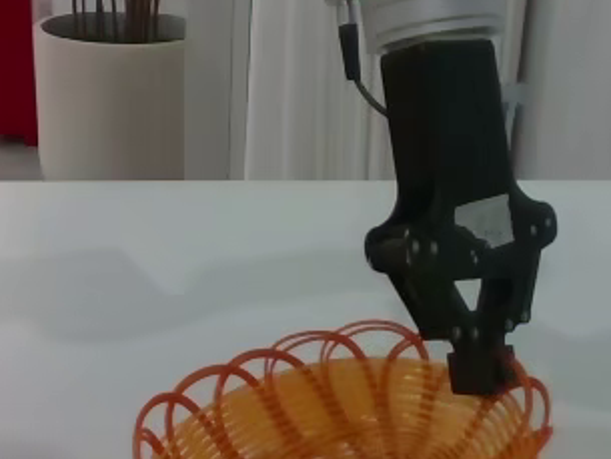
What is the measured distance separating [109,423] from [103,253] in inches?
8.01

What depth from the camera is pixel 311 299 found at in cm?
66.4

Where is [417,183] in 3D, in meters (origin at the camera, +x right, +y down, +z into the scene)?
(0.043, -0.018, 0.466)

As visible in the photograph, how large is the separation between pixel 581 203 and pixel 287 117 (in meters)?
1.299

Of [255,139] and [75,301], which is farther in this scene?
[255,139]

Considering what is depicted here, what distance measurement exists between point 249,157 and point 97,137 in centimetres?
48.6

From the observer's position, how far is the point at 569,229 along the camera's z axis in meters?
0.779

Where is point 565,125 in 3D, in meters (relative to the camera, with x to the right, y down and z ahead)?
(0.377, -0.151, 1.786)

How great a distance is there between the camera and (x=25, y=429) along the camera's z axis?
52.2 centimetres

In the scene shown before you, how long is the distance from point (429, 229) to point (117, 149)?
207.0 centimetres

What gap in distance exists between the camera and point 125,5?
2736mm

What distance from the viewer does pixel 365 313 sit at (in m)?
0.649

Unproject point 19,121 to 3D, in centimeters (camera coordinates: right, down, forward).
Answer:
(-78.3, -29.6, 330.3)

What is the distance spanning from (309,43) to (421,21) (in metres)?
1.594

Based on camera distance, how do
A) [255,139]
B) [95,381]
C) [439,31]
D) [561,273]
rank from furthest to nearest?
[255,139] → [561,273] → [95,381] → [439,31]

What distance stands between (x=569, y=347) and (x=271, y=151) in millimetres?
1521

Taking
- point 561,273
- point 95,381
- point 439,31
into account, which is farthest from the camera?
point 561,273

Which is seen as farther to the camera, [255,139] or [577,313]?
[255,139]

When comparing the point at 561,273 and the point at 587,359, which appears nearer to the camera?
the point at 587,359

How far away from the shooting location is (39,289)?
66.4 cm

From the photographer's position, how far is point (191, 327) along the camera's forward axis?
0.623m

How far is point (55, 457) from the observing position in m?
0.501

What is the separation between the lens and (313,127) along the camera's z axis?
209.7 centimetres
